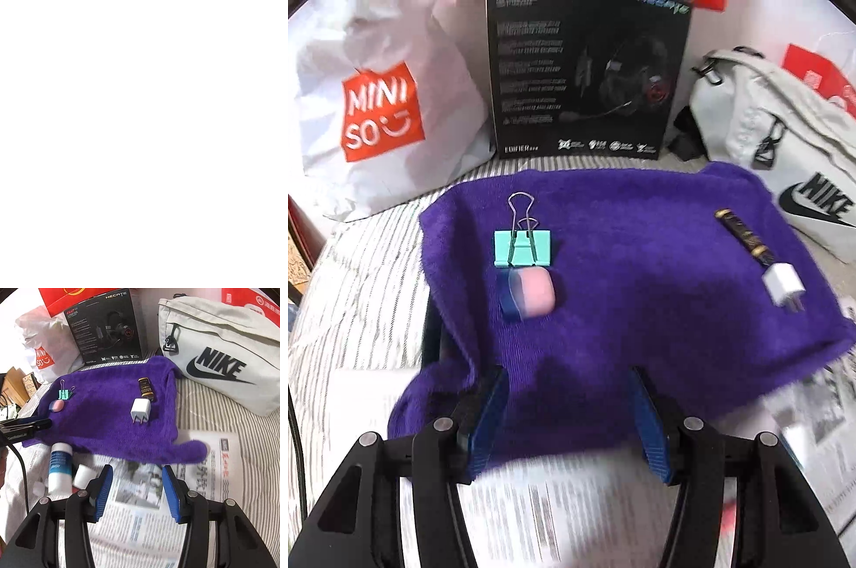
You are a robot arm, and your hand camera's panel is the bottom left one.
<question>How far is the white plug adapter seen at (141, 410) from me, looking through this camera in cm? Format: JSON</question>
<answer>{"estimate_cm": 20.4}</answer>
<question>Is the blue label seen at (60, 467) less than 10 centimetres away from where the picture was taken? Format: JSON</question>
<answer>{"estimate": false}</answer>
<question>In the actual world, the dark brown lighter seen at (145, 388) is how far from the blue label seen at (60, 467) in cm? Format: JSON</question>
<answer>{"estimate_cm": 20.7}</answer>
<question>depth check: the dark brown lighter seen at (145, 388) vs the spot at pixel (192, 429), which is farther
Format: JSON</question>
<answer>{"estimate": "dark brown lighter seen at (145, 388)"}</answer>
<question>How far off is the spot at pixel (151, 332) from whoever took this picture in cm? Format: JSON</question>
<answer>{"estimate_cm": 35.5}</answer>
